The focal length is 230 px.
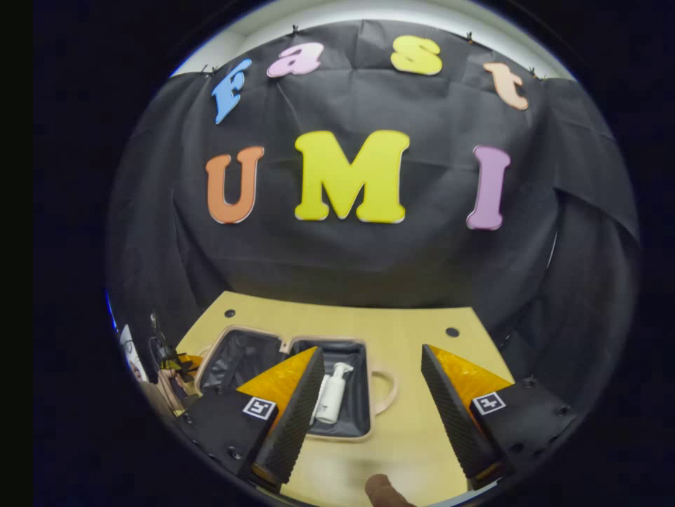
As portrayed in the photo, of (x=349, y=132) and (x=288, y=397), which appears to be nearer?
(x=288, y=397)

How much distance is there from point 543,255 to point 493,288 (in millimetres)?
286

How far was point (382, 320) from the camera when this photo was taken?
743 mm

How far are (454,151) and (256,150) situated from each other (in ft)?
2.238

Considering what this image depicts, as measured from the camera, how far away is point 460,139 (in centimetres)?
53.2

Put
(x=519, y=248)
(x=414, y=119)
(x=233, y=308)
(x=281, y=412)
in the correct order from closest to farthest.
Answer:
(x=281, y=412), (x=414, y=119), (x=519, y=248), (x=233, y=308)

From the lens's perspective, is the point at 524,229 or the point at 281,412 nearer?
the point at 281,412

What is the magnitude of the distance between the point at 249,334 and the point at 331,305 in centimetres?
36.3

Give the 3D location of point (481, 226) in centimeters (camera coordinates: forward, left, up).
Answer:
(59.5, -45.3, 10.2)

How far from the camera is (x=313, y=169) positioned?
66.3 cm

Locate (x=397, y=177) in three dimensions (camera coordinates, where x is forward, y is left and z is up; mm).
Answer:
(616, -174, 263)

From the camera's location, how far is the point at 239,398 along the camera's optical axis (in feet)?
0.243

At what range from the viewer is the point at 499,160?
1.665 feet

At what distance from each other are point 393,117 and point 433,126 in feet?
0.426

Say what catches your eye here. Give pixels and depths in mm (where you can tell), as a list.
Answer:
- white pump bottle [333, 391]: 424 mm
- beige handle [389, 391]: 451 mm
- beige suitcase [287, 343]
- wooden table [413, 436]

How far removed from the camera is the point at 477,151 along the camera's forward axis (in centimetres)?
51.9

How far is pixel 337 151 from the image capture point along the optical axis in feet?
2.053

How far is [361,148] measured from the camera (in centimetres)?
61.0
